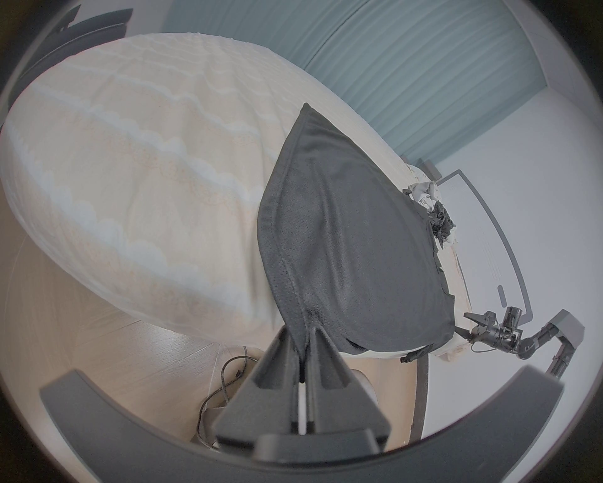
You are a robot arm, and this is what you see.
Is pixel 201,272 at less than 2 inches from the camera?
Answer:
No
How far away from the viewer does pixel 185,198 sit?
Answer:
About 3.6 inches from the camera.
Under 21 inches from the camera, pixel 407,236?
Answer:
Yes
If I'm looking through this camera, how far away is pixel 356,271?
Answer:
About 6.9 inches from the camera.
Measure the straight-line distance from pixel 201,272 to pixel 185,290.
Answer:
Close to 0.6 inches.
